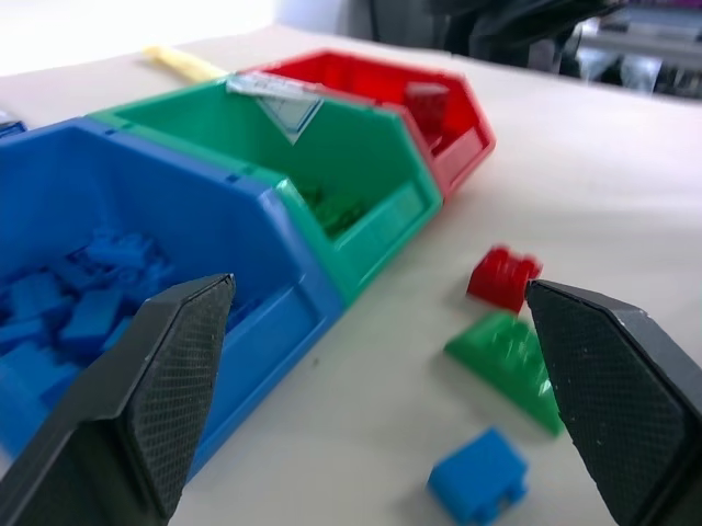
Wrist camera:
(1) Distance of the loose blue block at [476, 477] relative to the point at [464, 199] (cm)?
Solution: 23.4
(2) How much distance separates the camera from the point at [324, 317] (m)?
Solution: 0.192
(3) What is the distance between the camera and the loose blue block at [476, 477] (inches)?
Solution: 6.1
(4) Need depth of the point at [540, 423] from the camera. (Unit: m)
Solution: 0.187
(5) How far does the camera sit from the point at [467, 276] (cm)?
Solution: 26.9
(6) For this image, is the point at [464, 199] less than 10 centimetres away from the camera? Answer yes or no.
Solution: No.
